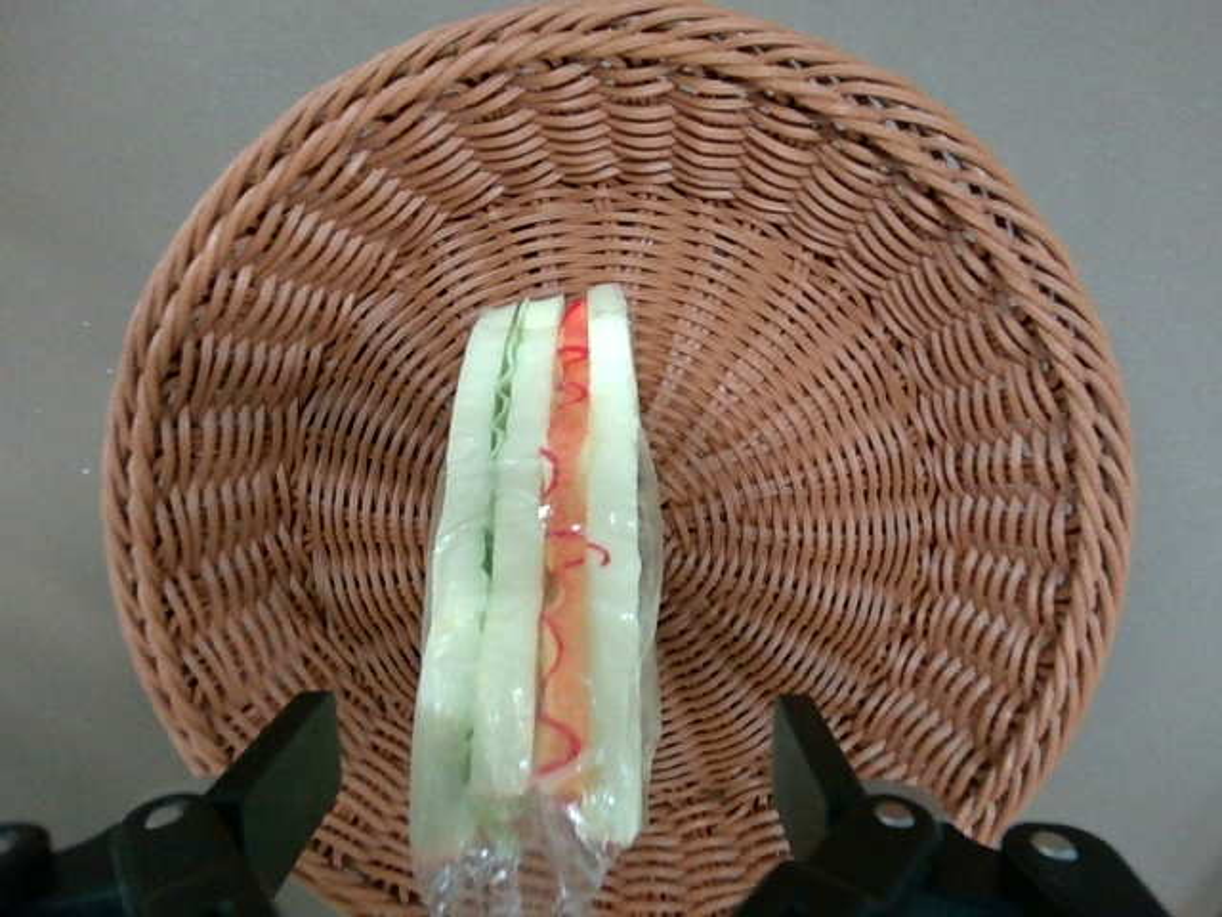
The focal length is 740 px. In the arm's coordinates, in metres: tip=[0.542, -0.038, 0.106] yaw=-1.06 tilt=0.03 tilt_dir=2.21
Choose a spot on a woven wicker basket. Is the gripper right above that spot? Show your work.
Woven wicker basket: pixel (884, 405)
Where the gripper would land: (561, 705)
Error right in the image ≈ 0.100 m
Error up in the image ≈ 0.058 m
Image right, in the arm's axes = (cos(yaw), sin(yaw)) = (cos(-1.06), sin(-1.06)) = (0.489, -0.872)
Image up, in the arm's axes = (-sin(yaw), cos(yaw)) = (0.872, 0.489)
Move = error right * image right + error up * image up = 0.100 * (0.489, -0.872) + 0.058 * (0.872, 0.489) = (0.099, -0.059) m
Goal = tip + move = (0.542, -0.038) + (0.099, -0.059) = (0.641, -0.097) m
Distance to move = sqrt(0.099^2 + (-0.059)^2) = 0.115 m
Lined up (within 0.02 m)? 0.115 >= 0.02, so no
